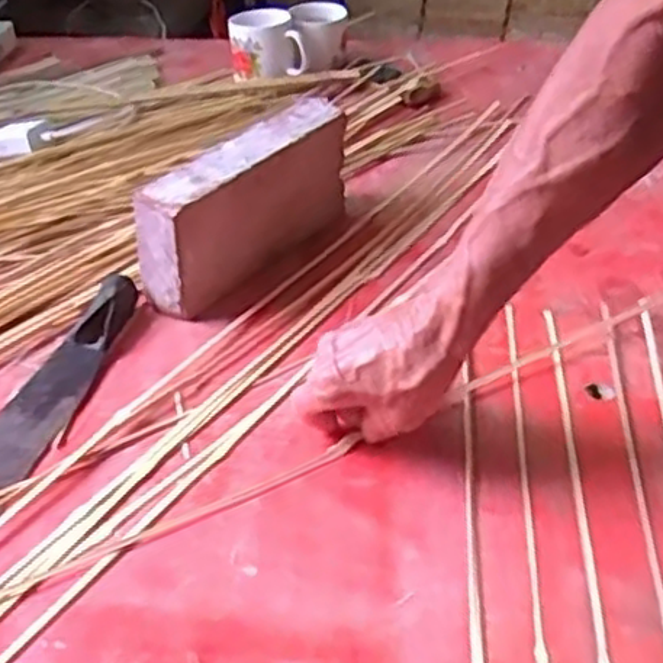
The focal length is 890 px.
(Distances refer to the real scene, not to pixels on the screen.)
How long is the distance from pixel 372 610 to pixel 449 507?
3.58 inches

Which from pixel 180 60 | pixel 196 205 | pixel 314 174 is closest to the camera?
pixel 196 205

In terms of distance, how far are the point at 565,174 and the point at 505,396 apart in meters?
0.233

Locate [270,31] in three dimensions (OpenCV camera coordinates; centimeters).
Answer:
(-7.3, -36.3, 104.3)

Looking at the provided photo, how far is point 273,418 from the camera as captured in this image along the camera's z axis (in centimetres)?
65.1

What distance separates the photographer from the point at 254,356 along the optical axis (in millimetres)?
704

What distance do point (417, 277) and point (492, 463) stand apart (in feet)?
0.709

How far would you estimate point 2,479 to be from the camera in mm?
594

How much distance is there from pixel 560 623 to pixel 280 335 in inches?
11.54

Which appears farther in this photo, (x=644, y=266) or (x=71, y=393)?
(x=644, y=266)

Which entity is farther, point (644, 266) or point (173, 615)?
point (644, 266)

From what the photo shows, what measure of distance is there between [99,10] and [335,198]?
829 mm

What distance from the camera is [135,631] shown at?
525 mm

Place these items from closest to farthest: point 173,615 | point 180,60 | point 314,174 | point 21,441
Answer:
point 173,615
point 21,441
point 314,174
point 180,60

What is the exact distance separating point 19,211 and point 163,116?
24.2cm

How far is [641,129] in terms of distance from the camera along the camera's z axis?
18.63 inches

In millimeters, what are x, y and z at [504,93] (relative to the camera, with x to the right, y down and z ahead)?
(210, -291, 1086)

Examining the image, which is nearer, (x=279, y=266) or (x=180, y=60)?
(x=279, y=266)

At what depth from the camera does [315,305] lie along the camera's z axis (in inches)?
29.72

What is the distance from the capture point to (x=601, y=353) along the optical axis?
719 millimetres

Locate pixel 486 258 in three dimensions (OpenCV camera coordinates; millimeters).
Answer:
(89, -43, 525)

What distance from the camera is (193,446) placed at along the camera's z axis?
0.631 meters

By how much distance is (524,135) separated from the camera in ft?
1.652
